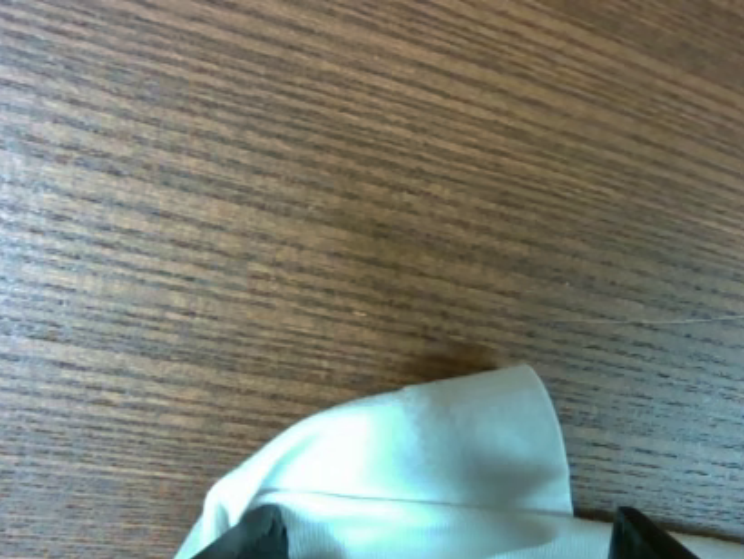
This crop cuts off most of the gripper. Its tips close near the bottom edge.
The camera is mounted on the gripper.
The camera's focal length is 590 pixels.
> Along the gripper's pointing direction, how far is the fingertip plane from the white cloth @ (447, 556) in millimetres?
Only counting the approach direction, the white cloth @ (447, 556) is forward of the fingertip plane by 6 mm.
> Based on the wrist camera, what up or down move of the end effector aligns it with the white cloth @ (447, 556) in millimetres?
On the wrist cam picture, the white cloth @ (447, 556) is away from where the fingers aim, vertically, by 11 mm down.
